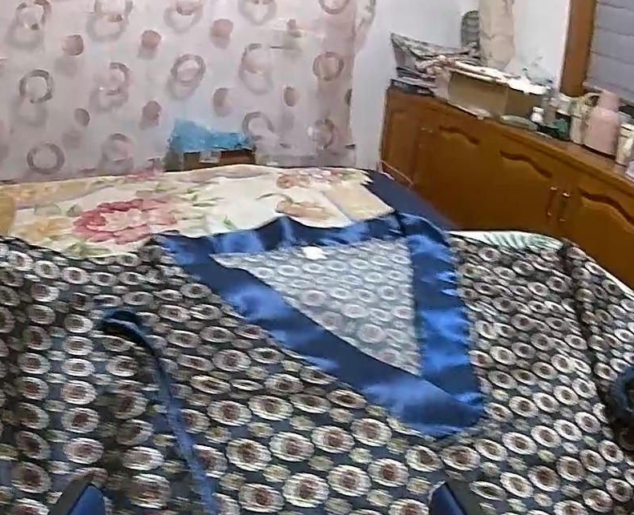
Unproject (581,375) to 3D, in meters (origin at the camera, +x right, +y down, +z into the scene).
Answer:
(0.178, 0.069, 0.290)

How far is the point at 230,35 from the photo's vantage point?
198.4cm

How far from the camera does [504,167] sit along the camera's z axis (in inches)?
68.88

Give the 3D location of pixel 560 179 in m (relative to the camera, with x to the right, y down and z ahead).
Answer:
(0.814, -0.294, 1.513)

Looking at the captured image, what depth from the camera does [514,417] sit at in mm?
246

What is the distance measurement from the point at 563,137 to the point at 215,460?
1.97 m

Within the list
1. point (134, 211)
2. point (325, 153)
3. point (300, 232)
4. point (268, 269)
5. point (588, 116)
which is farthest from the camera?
point (325, 153)

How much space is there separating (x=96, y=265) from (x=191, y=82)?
1.89 metres

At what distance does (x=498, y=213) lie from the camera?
5.931ft

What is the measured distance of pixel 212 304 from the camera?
302 millimetres

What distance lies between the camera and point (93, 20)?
1.71 meters

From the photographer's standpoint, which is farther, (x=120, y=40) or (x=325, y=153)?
(x=325, y=153)

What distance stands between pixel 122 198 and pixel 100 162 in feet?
2.73

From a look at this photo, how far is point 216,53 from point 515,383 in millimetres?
2046

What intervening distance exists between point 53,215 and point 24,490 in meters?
1.16

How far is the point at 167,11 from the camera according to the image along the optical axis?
72.16 inches

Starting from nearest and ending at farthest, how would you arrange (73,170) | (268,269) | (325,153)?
(268,269) < (73,170) < (325,153)

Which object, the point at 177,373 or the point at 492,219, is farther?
the point at 492,219

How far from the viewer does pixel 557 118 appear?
1823mm

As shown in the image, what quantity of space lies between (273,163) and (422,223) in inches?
74.49

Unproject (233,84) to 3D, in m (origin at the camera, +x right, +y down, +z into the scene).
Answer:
(-0.345, -0.777, 2.078)

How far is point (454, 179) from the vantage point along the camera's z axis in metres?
2.04

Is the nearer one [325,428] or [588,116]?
[325,428]
